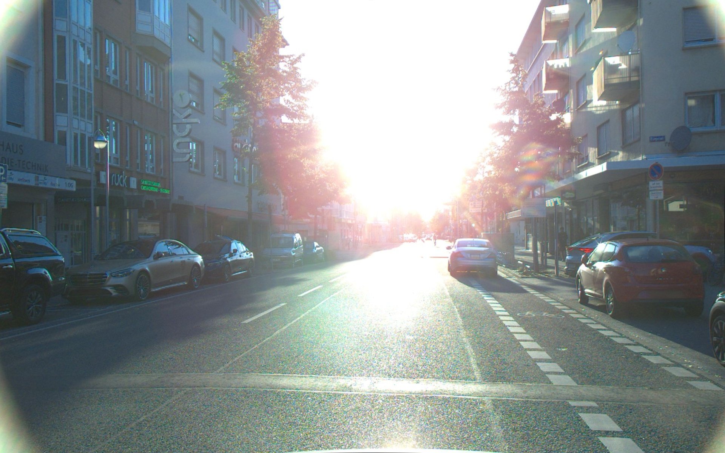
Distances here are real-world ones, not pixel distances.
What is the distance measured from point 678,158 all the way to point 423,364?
19.0 m

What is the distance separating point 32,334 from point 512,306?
1027 centimetres

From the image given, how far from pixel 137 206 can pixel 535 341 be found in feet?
54.6

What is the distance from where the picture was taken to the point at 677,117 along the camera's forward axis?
23.0m

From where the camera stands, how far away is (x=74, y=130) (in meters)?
19.4

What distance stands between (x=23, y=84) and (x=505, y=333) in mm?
15630

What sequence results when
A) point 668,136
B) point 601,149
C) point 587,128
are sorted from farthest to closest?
point 587,128, point 601,149, point 668,136

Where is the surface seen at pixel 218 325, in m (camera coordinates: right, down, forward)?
(-2.83, 1.84, 11.53)

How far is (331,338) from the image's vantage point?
9.70m

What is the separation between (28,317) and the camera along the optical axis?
37.3ft

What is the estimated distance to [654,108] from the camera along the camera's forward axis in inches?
916

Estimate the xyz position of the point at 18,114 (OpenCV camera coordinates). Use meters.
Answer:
(-10.17, -3.00, 17.70)

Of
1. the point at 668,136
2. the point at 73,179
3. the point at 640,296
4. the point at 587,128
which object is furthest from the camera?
the point at 587,128

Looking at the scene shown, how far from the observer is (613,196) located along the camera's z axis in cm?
2761

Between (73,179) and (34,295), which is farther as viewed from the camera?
(73,179)

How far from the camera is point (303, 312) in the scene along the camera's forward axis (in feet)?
42.9

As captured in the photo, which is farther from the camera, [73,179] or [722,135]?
[722,135]

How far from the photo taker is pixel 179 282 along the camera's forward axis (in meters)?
17.1

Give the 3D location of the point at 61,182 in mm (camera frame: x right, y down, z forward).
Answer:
(-8765, -1103, 17428)

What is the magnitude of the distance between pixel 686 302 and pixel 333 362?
22.3 feet

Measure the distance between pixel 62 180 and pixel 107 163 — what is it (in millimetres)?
1563

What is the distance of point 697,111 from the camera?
75.5 ft

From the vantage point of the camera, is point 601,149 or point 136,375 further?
point 601,149
